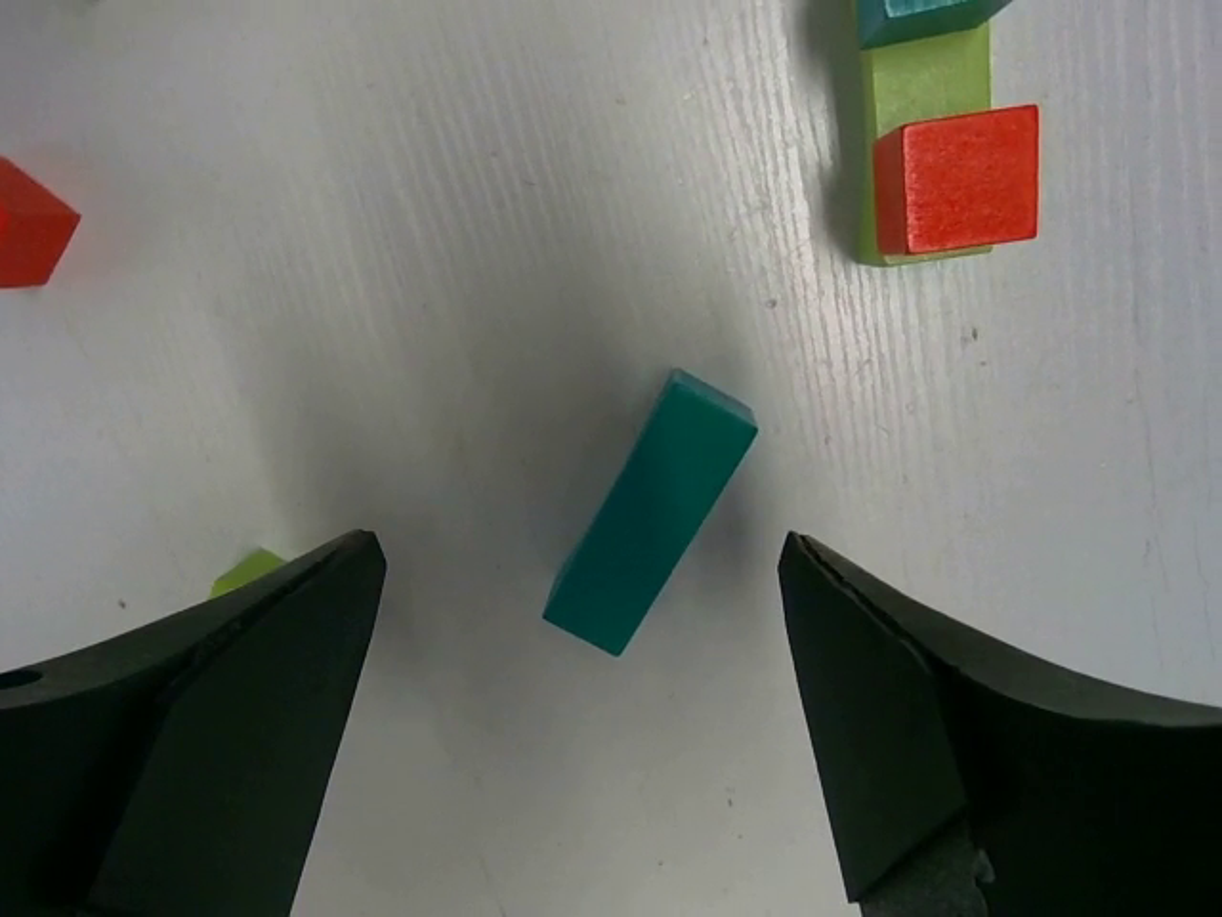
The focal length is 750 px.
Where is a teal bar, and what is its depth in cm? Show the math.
Pixel: (697, 434)
Edge pixels: (582, 638), (719, 393)
Size in the image = √((719 - 582)² + (638 - 393)²) = 281 px
Real size ≈ 7.6 cm
Depth = focal length × real size / size in the image = 750 × 7.6 / 281 = 20.3 cm
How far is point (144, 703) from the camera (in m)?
0.076
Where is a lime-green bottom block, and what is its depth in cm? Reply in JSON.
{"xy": [930, 77], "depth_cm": 15.7}
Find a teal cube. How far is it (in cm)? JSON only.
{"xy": [909, 27], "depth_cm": 14.4}
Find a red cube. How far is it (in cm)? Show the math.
Pixel: (957, 180)
Edge pixels: (950, 119), (967, 246)
Size in the image = √((967 - 950)² + (246 - 119)²) = 128 px
Real size ≈ 2.4 cm
Depth = focal length × real size / size in the image = 750 × 2.4 / 128 = 14.1 cm
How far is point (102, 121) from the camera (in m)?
0.201
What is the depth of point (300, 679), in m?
0.114
